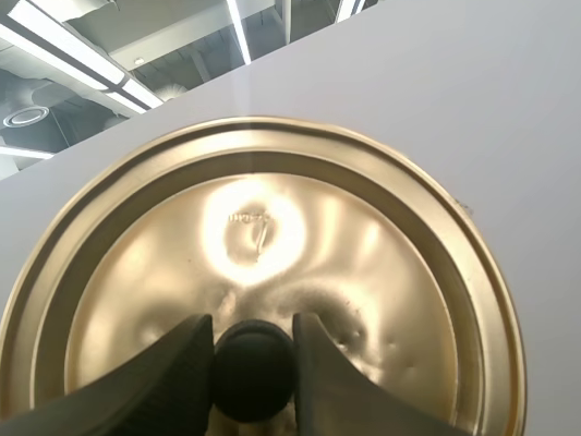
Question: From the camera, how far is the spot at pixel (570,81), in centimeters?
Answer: 30.4 cm

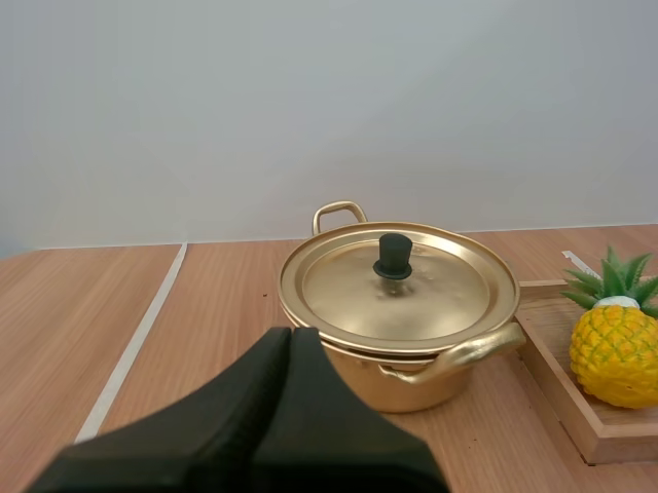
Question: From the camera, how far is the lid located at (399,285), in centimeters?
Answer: 27.8 cm

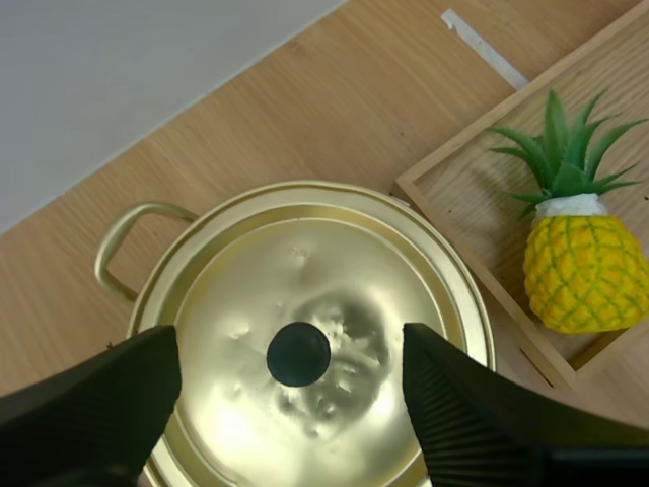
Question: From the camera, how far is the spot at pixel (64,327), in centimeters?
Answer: 26.7 cm

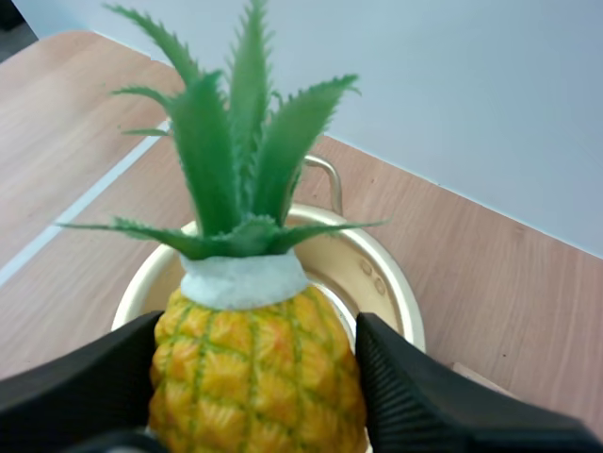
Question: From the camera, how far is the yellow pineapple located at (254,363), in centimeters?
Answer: 8.6 cm

